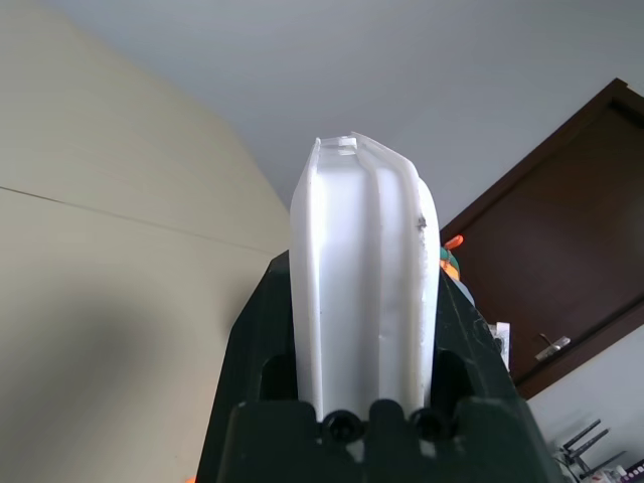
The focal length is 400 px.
Is point (395, 378) or point (35, 283) the nearer one?
point (395, 378)
point (548, 413) or point (327, 381) nearer to camera
point (327, 381)
Now find how far point (548, 413) is from point (395, 378). Report lengths in mm. Number only.
2537
Of the two, point (263, 391) and point (79, 435), which is closest to the camera?
point (263, 391)
